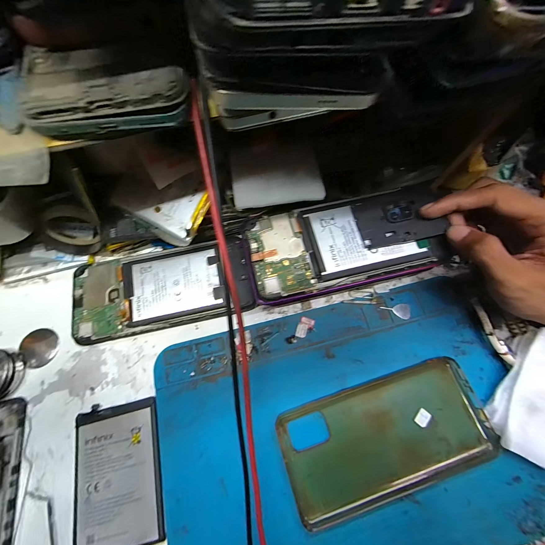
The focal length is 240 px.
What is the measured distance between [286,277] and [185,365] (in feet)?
0.394

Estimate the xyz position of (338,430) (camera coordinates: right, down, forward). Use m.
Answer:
(0.053, 0.127, 0.196)

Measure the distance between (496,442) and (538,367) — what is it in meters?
0.066

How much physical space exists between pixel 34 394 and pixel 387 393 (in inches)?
11.80

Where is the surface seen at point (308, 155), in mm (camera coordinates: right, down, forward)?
(30, -97, 204)

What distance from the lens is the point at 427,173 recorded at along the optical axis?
0.722 feet

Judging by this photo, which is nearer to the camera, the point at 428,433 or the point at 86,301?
the point at 428,433

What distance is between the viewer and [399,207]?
19.7 cm

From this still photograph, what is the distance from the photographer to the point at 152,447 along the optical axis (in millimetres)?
193

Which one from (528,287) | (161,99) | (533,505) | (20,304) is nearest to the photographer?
(161,99)

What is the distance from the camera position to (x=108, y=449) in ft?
0.630

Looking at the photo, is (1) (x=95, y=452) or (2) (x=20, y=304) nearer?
(1) (x=95, y=452)

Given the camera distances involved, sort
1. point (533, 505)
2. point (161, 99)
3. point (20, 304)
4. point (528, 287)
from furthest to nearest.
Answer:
point (20, 304), point (533, 505), point (528, 287), point (161, 99)

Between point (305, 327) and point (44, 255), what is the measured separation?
0.840 ft

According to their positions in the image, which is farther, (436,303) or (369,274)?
(436,303)

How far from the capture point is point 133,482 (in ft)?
0.608

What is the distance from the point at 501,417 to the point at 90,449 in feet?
1.067

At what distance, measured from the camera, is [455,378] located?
206 millimetres

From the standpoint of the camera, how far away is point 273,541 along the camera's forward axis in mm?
174

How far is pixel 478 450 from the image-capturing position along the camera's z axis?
19.0 centimetres

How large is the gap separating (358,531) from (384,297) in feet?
0.589

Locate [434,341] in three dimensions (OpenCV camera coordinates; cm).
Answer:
(14.6, 6.2, 22.0)

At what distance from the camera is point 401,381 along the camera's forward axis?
0.687 feet
